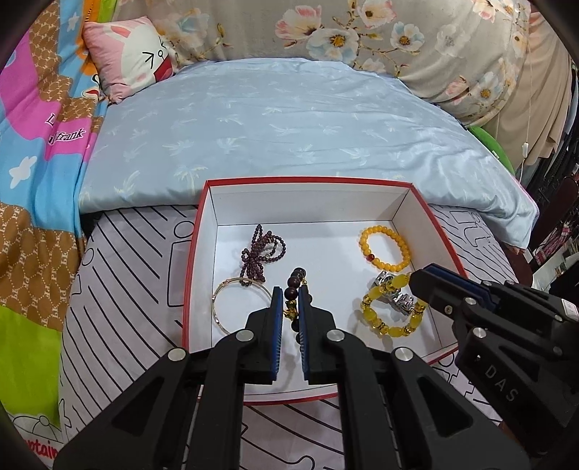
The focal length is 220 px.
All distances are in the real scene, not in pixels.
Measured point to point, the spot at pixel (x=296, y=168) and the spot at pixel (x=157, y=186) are 17.3 cm apart.
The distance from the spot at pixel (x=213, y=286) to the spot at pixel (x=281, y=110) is 35.6 cm.
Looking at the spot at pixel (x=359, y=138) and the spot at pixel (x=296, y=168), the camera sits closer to the spot at pixel (x=296, y=168).
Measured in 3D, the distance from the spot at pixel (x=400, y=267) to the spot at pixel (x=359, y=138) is 23.7 cm.
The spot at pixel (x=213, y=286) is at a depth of 19.7 cm.
